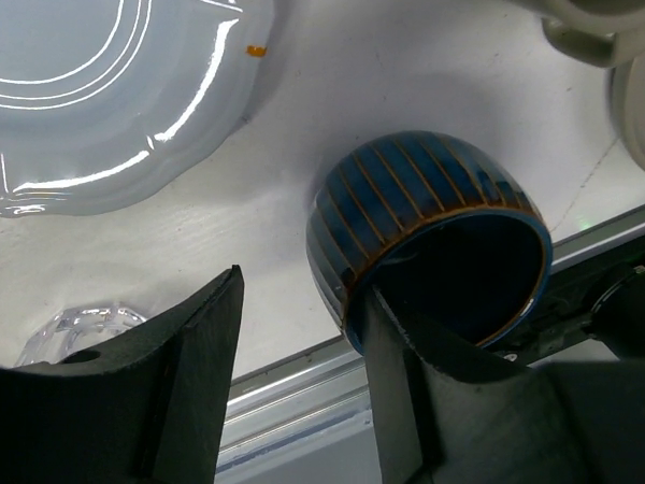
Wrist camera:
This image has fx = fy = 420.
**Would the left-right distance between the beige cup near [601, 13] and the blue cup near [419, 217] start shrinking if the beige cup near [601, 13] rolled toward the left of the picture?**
Yes

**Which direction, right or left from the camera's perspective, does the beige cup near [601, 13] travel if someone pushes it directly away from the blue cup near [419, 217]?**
Right

